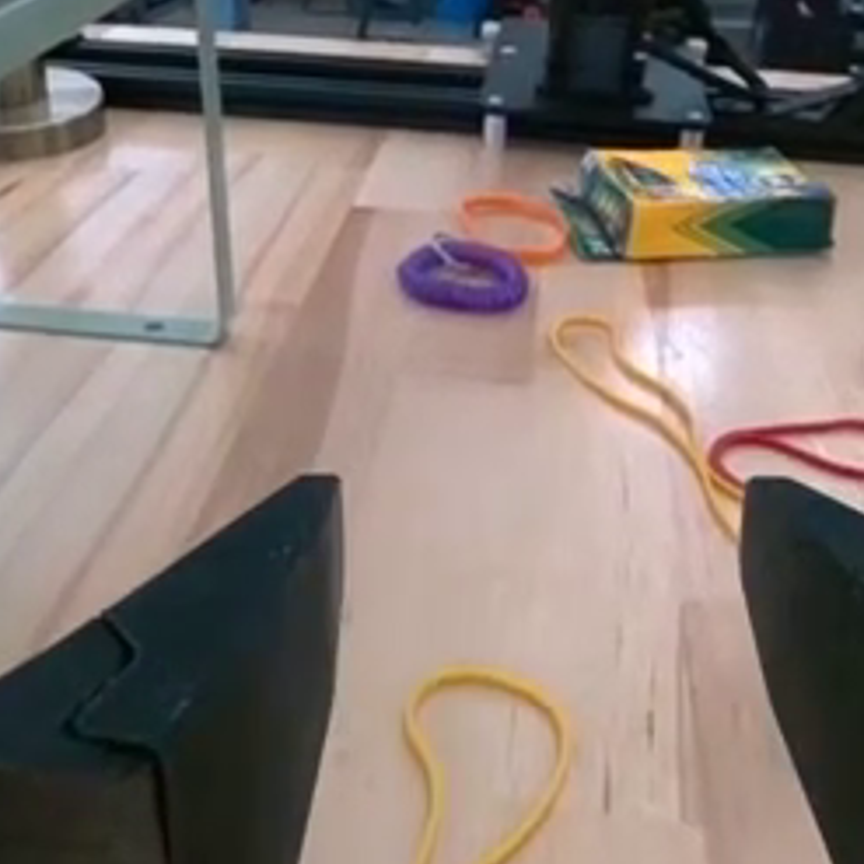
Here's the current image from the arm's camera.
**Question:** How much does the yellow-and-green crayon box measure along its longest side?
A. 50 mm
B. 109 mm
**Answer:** B

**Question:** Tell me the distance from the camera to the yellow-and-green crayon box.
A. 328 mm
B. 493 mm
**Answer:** B

